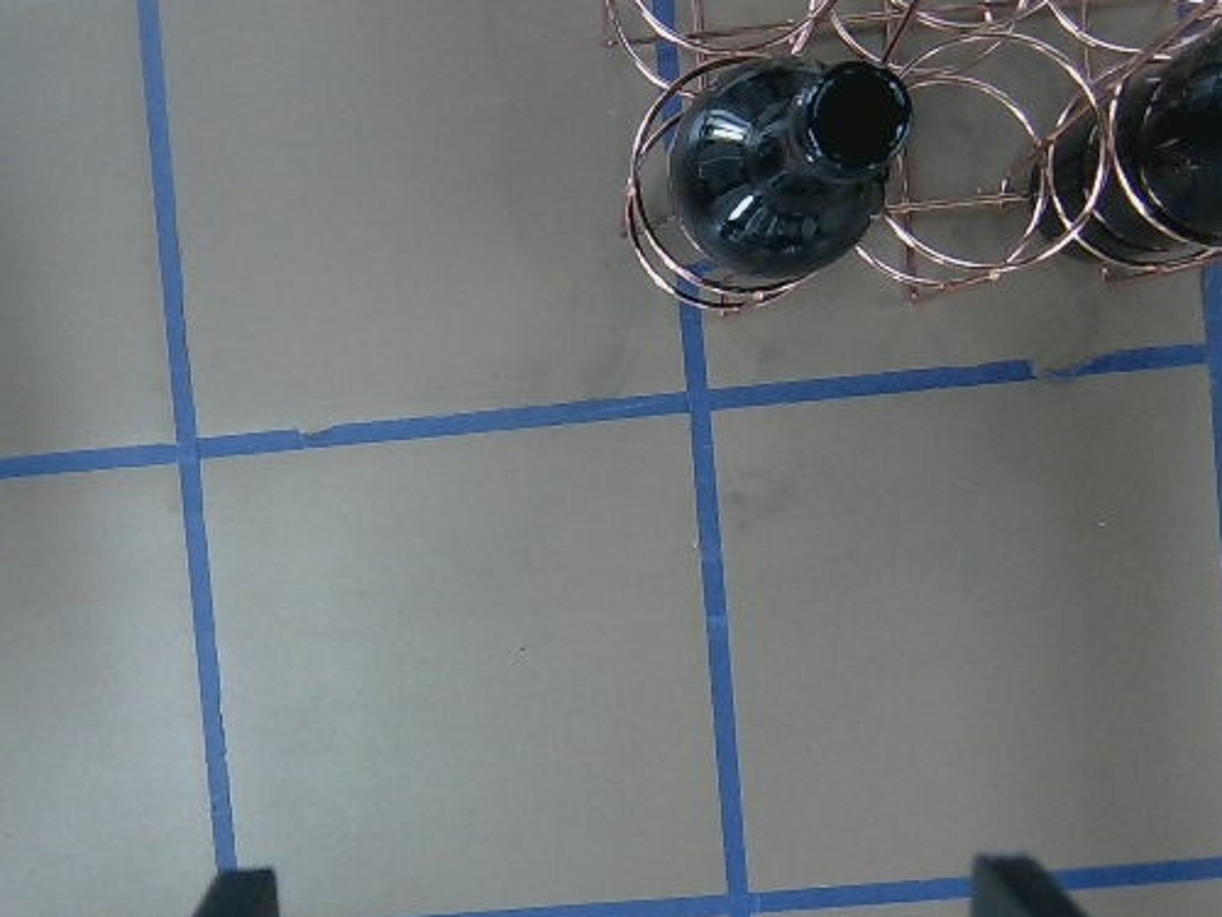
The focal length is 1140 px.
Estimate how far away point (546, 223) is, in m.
0.529
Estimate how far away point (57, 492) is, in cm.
54.7
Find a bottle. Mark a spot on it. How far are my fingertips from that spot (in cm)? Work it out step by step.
Where the fingertips would meet: at (616, 879), depth ≈ 16.0 cm
Bottle: at (763, 169), depth ≈ 34.3 cm
Forward = object depth - fingertip depth = 34.3 - 16.0 = 18.3 cm
Right of the fingertips ≈ 5.8 cm
Down from the fingertips ≈ -14.8 cm
Straight-line distance = sqrt(forward^2 + right^2 + down^2) = sqrt(18.3^2 + 5.8^2 + (-14.8)^2) = 24.2 cm
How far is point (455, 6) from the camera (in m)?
0.528
